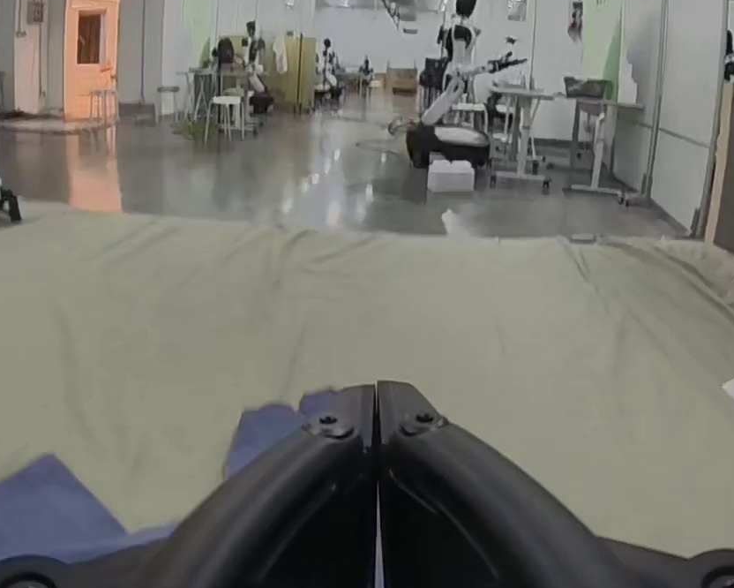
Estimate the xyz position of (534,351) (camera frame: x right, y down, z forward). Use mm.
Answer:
(214, 81, 633)

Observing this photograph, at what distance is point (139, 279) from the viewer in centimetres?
77.0

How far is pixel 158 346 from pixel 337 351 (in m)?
0.22

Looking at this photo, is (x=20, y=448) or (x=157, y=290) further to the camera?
(x=157, y=290)

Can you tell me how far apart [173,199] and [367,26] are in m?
4.73

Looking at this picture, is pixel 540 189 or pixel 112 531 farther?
pixel 540 189

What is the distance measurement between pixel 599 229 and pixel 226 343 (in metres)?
2.58

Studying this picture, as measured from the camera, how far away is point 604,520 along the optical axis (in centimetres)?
37.7

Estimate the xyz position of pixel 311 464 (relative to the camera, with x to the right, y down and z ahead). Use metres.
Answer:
(-0.009, 0.030, 0.085)

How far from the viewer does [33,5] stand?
545.4 cm

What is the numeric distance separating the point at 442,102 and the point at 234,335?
366.1 cm

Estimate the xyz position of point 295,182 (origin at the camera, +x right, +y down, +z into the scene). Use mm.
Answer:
(-522, -801, 3565)

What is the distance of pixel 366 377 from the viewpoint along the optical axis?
0.58 meters

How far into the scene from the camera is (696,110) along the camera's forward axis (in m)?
2.26

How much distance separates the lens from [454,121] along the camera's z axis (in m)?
4.19

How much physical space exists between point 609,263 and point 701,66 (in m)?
2.17

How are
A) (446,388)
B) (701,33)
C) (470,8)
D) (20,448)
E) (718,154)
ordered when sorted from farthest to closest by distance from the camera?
(470,8) → (701,33) → (718,154) → (446,388) → (20,448)

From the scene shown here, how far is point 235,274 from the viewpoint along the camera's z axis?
2.688 ft

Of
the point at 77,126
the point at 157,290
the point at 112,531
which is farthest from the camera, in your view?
the point at 77,126

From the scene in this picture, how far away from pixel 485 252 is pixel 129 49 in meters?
6.95

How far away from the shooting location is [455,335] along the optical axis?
676 millimetres

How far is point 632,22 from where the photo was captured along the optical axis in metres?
3.16

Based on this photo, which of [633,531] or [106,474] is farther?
[106,474]
